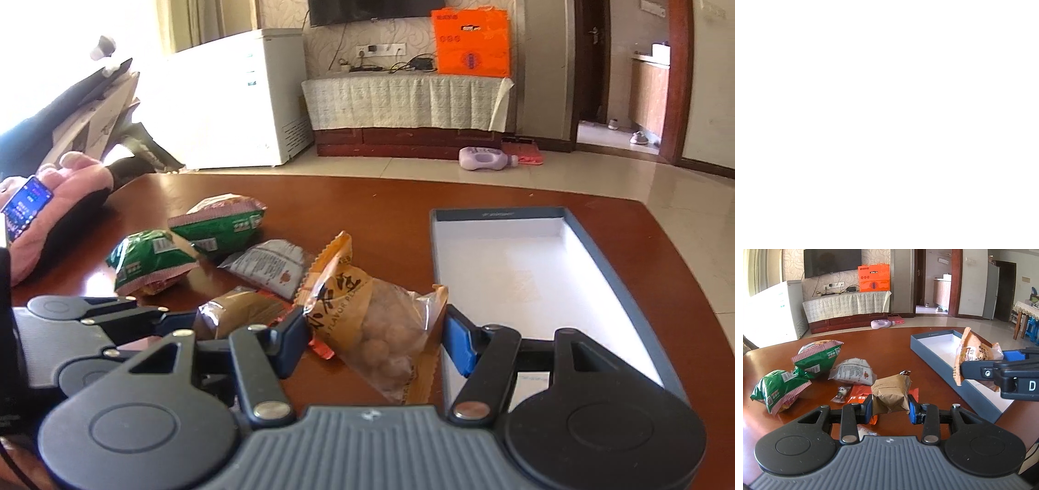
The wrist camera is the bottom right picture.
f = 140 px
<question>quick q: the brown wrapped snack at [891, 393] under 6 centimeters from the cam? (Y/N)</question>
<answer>N</answer>
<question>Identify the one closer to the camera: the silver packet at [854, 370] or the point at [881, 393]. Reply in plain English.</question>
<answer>Between the silver packet at [854, 370] and the point at [881, 393], the lens is nearest to the point at [881, 393].</answer>
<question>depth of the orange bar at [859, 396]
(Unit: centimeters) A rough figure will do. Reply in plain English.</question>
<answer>The orange bar at [859, 396] lies at roughly 22 centimeters from the camera.</answer>
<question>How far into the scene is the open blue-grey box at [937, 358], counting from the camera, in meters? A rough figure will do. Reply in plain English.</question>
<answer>The open blue-grey box at [937, 358] has a depth from the camera of 0.29 meters.</answer>
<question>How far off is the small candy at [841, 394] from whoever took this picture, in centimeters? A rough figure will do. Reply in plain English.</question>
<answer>The small candy at [841, 394] appears at a camera distance of 24 centimeters.</answer>
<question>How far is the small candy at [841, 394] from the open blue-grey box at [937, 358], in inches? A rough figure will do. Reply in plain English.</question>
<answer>A string stretched from the small candy at [841, 394] to the open blue-grey box at [937, 358] would measure 8 inches.</answer>
